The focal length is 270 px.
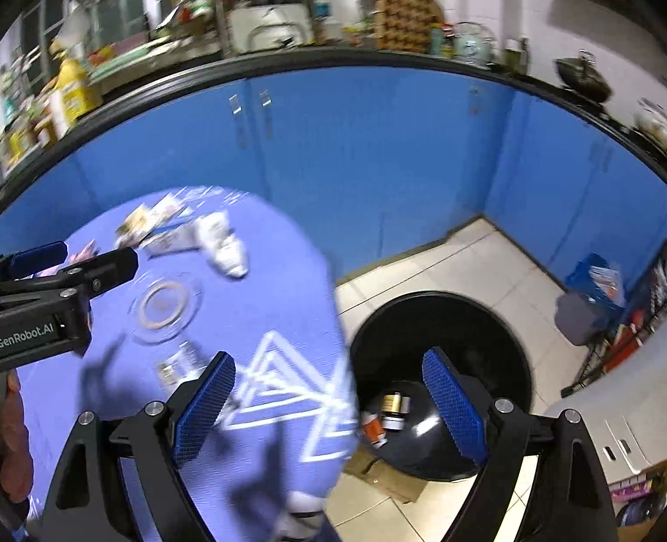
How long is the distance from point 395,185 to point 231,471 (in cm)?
82.4

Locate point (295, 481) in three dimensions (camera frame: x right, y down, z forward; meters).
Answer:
(-0.023, 0.127, 0.126)

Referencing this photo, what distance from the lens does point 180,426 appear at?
0.061 meters

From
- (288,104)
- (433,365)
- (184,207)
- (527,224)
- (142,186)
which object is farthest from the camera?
(527,224)

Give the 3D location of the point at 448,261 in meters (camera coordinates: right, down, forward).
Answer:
(0.484, -0.042, 1.068)

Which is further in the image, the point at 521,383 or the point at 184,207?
the point at 184,207

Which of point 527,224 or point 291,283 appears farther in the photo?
point 527,224

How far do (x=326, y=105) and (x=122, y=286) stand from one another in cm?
52.9

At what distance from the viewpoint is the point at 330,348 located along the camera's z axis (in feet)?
0.633

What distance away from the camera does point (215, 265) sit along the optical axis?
0.256 meters

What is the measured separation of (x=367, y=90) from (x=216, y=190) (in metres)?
0.440

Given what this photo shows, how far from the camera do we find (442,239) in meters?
1.159

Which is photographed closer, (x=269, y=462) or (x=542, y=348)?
(x=269, y=462)

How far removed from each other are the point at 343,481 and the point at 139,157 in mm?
878

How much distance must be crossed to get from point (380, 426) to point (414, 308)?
228mm

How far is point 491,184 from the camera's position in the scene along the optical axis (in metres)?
1.109

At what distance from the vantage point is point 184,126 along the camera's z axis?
397 mm

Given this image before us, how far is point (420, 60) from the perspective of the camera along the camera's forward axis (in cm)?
52.7

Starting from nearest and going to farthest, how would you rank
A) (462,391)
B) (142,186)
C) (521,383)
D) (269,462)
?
1. (462,391)
2. (269,462)
3. (521,383)
4. (142,186)

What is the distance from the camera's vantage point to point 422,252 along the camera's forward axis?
1.106 metres

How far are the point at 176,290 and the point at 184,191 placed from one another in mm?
223

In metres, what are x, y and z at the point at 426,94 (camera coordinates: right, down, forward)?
(0.261, -0.495, 0.608)

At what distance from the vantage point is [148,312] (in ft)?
0.705
